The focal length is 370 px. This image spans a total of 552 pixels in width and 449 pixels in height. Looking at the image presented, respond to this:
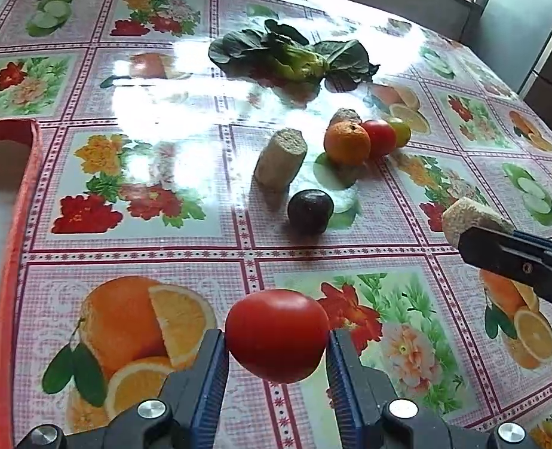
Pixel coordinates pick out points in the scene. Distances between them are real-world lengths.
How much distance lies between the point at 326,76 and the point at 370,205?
17.9 centimetres

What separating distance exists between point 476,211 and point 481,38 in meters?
1.761

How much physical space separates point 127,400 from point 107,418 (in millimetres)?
12

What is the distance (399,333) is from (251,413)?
92 mm

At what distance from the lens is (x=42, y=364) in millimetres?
130

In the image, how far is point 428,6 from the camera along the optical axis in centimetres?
141.2

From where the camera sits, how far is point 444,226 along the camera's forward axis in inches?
7.06

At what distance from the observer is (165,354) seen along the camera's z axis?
0.150 m

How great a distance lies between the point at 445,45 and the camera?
517 mm

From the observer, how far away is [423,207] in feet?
0.876

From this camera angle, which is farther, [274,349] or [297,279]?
[297,279]

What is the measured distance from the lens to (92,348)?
142mm

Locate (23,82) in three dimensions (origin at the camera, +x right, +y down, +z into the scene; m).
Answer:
(-0.226, -0.131, 0.257)

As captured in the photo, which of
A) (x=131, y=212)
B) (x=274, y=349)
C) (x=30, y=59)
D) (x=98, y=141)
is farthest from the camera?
(x=30, y=59)

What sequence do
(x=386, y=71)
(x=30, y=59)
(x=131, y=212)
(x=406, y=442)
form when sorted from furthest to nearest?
(x=386, y=71) → (x=30, y=59) → (x=131, y=212) → (x=406, y=442)

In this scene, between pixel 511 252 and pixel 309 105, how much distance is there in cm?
23.1

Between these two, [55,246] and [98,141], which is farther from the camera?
[98,141]

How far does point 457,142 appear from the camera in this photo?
360 mm

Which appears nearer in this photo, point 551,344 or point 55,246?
point 55,246

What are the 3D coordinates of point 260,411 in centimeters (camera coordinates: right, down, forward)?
(-0.7, 8.0, 14.3)

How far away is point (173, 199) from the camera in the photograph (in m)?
0.211

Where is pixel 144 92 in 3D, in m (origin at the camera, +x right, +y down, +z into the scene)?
(-0.109, -0.111, 0.279)

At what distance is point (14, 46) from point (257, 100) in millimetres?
262
